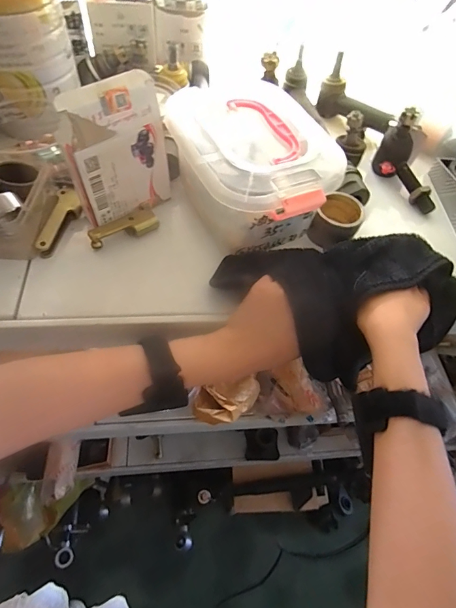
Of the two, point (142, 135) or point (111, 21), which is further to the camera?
point (111, 21)

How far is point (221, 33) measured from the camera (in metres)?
1.675

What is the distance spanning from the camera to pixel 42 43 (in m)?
0.443

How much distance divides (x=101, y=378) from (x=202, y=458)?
0.767 meters

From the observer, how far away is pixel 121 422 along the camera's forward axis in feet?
2.225

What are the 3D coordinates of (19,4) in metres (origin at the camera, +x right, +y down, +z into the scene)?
(-0.223, -0.321, 0.402)

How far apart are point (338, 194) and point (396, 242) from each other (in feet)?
0.284

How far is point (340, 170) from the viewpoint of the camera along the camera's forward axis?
374mm

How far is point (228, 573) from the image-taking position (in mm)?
1167

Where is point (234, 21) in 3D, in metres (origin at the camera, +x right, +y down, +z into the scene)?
(0.030, -1.234, 1.641)

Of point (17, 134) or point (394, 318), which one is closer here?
point (394, 318)

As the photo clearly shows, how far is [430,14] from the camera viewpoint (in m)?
0.814

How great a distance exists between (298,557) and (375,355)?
1140 millimetres

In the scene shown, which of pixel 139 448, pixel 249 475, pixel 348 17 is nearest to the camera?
pixel 139 448

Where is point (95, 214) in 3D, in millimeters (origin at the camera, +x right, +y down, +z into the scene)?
(-148, -100, 419)

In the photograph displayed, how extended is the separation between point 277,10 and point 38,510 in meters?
2.043

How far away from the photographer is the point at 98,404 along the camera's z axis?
0.307 metres

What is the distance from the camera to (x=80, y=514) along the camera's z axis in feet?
3.742

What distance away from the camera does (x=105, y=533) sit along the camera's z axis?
1117 mm

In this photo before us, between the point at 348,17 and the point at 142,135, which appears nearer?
the point at 142,135

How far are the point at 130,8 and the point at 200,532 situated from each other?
4.413 ft

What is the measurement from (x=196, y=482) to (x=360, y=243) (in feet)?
3.379

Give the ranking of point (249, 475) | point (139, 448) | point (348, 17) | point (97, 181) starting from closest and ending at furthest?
point (97, 181)
point (139, 448)
point (249, 475)
point (348, 17)
